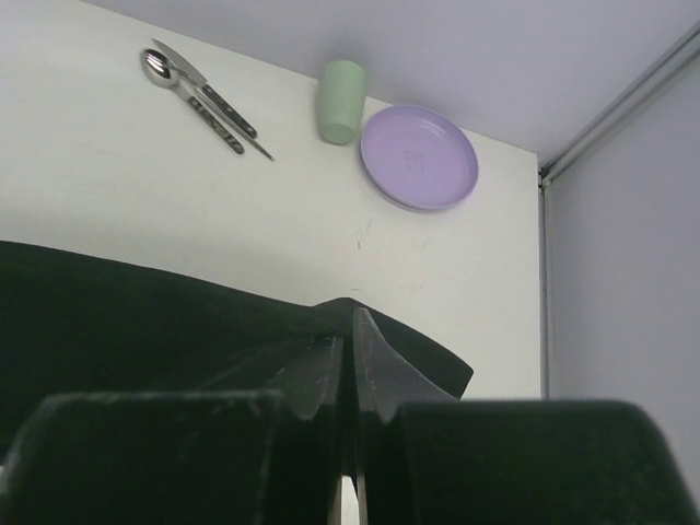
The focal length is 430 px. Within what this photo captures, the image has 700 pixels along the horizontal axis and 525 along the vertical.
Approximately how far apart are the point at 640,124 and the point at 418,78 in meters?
0.335

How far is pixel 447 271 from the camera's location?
63.0cm

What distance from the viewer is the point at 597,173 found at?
0.677 m

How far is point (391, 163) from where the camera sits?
2.216 feet

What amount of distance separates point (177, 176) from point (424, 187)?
36.6 cm

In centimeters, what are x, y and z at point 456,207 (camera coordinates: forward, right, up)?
(68.2, 16.9, 9.8)

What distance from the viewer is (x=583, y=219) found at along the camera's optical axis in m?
0.683

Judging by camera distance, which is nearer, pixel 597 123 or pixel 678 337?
pixel 678 337

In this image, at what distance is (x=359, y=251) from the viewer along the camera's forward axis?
608 mm

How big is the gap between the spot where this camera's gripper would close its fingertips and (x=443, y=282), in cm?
49.0

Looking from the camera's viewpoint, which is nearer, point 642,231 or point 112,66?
point 642,231

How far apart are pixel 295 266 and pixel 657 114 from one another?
0.546m

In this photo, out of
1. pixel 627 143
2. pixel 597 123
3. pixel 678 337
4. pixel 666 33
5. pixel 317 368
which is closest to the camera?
pixel 317 368

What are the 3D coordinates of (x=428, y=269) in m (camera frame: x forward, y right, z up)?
(0.624, 0.112, -0.002)

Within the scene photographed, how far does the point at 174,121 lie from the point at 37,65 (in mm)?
204

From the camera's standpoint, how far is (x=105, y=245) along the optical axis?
0.524 meters

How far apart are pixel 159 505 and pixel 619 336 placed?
637 millimetres

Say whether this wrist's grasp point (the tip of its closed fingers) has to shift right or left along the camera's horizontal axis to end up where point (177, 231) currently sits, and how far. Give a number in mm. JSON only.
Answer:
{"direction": "left", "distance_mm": 225}

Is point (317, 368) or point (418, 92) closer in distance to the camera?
point (317, 368)

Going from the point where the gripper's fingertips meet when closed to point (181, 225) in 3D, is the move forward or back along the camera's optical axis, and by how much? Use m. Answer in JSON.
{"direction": "forward", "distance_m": 0.409}

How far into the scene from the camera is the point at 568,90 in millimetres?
648

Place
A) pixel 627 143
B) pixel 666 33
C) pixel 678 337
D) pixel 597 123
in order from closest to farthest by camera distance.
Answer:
pixel 678 337, pixel 666 33, pixel 627 143, pixel 597 123

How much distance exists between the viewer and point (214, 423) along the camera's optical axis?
0.106ft

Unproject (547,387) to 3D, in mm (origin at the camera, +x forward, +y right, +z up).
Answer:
(612, 283, -172)

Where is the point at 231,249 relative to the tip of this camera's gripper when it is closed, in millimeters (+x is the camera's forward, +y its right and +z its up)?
(412, -156, 42)

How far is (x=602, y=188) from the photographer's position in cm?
66.0

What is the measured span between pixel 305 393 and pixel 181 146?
611 mm
